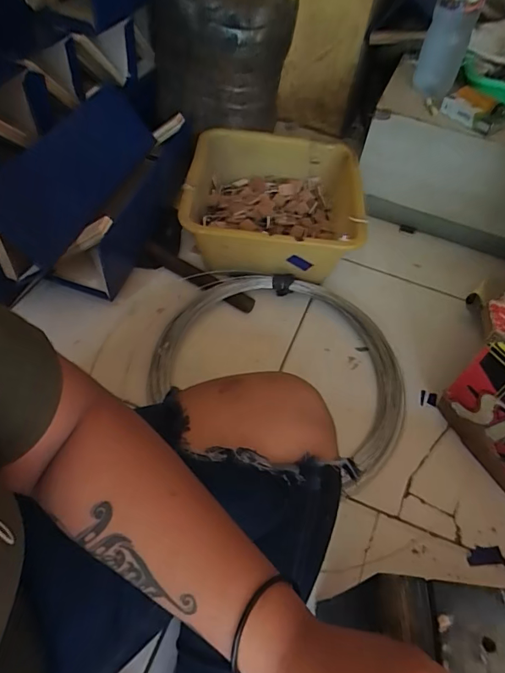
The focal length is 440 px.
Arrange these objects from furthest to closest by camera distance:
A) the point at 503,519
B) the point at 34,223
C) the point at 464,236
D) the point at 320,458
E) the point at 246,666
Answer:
the point at 464,236 → the point at 34,223 → the point at 503,519 → the point at 320,458 → the point at 246,666

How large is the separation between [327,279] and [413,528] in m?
0.394

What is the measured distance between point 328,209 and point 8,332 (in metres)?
0.633

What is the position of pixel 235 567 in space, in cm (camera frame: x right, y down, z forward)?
(-1.0, 13.5, 25.5)

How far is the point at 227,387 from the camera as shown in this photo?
43.4cm

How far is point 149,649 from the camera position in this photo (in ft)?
1.372

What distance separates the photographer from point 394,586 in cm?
28.6

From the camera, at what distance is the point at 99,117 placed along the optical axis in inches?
27.45

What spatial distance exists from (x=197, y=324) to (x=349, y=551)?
1.196 feet

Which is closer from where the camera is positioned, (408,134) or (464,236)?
(408,134)

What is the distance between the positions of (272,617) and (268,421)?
0.170 metres

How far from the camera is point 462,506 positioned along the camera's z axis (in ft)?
1.739

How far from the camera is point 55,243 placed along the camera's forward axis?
2.145ft

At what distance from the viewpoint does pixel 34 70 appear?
57.8cm

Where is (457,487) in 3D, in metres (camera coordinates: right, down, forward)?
(0.256, 0.190, 0.545)

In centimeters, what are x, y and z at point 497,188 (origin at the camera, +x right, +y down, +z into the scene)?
(40.6, -24.5, 72.1)

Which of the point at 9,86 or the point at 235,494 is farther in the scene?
the point at 9,86

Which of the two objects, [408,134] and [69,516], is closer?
[69,516]

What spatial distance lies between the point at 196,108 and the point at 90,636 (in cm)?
71.6

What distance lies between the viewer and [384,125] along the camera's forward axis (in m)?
0.690

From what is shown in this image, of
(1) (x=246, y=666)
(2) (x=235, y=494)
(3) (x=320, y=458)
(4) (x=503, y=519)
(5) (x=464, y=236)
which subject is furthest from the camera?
(5) (x=464, y=236)

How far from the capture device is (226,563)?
25.3 cm

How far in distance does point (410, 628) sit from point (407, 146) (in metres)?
0.682
